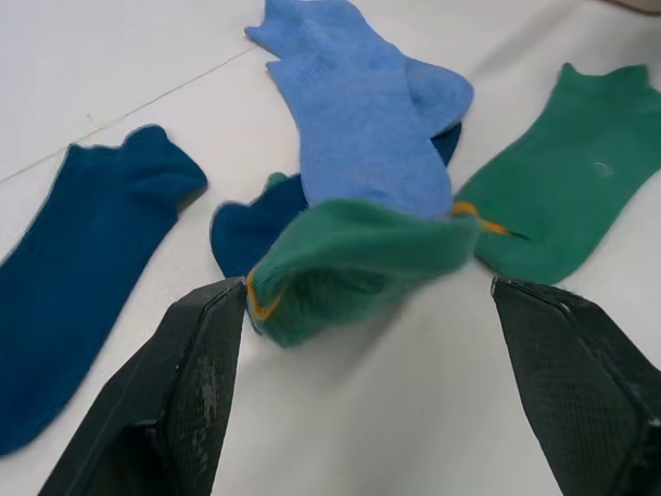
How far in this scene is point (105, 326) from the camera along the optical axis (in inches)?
9.00

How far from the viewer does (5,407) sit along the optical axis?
20.5cm

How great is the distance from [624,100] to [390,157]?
0.633ft

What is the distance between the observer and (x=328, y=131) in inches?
11.42

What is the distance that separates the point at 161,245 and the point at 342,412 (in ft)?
0.476

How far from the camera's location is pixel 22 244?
0.255 metres

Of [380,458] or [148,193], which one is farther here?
[148,193]

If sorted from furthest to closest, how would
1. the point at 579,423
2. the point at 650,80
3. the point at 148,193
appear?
the point at 650,80 > the point at 148,193 > the point at 579,423

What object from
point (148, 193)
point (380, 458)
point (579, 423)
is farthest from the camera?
point (148, 193)

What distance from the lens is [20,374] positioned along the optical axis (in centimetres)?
21.3

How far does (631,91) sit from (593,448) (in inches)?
13.79

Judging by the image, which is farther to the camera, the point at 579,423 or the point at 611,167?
the point at 611,167

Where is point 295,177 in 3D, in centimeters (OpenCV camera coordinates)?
(-2.2, -4.4, 26.8)

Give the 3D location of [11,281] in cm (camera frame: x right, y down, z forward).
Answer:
(-18.2, 1.9, 24.2)

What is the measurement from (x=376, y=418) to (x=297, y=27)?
32.2 cm

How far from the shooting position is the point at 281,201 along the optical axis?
25.8cm

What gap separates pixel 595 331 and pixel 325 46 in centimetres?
33.3

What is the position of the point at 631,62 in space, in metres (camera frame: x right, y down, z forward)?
(0.250, -0.154, 0.352)

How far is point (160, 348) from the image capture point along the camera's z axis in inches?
2.61

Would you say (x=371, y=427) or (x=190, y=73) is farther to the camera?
(x=190, y=73)

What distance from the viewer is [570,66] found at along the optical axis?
1.083ft

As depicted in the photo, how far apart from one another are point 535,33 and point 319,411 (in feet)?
1.221

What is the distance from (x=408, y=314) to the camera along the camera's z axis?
228mm
